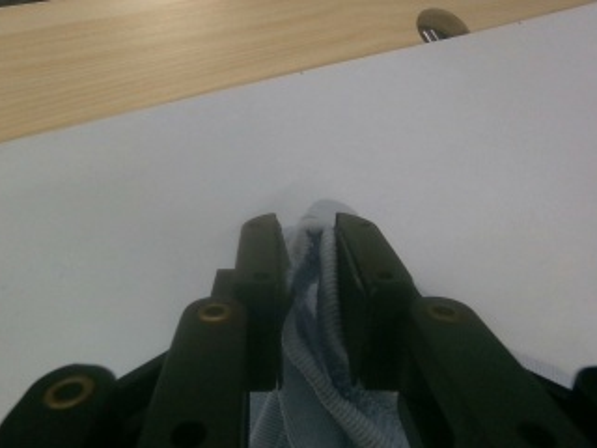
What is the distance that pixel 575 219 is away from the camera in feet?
0.901

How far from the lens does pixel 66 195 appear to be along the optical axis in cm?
18.0

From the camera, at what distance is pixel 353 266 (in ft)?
0.292

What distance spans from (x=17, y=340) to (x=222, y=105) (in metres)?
0.150

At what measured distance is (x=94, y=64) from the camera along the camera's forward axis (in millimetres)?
228

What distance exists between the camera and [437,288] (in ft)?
0.734

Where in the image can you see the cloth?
(310, 308)

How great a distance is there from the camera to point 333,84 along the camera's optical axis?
250 millimetres

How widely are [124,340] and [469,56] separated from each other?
290 mm

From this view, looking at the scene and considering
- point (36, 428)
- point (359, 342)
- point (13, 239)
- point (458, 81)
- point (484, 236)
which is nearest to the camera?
point (36, 428)

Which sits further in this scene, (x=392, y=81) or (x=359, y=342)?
(x=392, y=81)

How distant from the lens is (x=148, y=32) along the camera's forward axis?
0.246m

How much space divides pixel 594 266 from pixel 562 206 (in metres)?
0.041

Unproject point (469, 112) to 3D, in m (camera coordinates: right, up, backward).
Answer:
(0.113, 0.074, -0.278)

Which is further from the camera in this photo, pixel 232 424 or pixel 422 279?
pixel 422 279

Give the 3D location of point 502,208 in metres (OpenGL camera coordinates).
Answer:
(0.125, 0.010, -0.258)

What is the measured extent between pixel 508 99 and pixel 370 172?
0.439 ft

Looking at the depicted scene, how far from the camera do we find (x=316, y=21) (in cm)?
29.3
